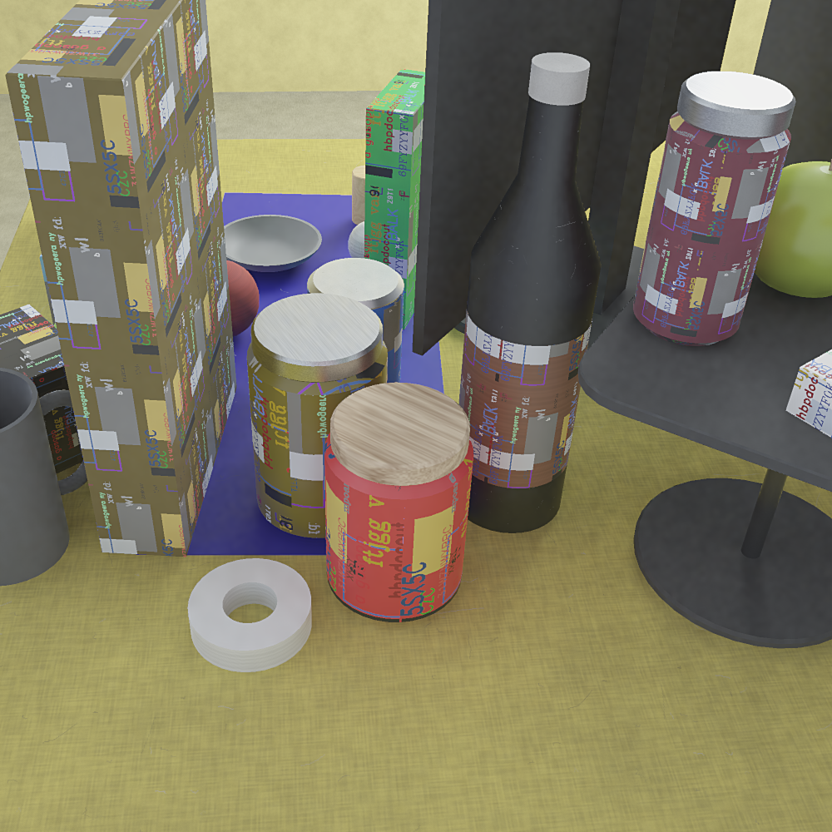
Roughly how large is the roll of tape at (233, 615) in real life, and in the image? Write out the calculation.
True span ≈ 7.1 cm
Opposite edges: (188, 615), (311, 615)
Span in the image = 311 − 188 = 123 px
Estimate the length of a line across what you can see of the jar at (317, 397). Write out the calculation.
True span ≈ 15.6 cm
Opposite edges: (317, 294), (317, 537)
Span in the image = 537 − 294 = 243 px
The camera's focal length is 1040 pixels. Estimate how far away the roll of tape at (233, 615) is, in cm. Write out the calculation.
Depth = focal length × true span / span in the image = 1040 × 7.1 / 123 = 60.0 cm
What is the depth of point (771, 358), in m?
0.572
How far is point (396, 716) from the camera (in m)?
0.572
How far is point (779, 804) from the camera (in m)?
0.540
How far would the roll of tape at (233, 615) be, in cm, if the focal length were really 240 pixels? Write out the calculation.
Depth = focal length × true span / span in the image = 240 × 7.1 / 123 = 13.9 cm
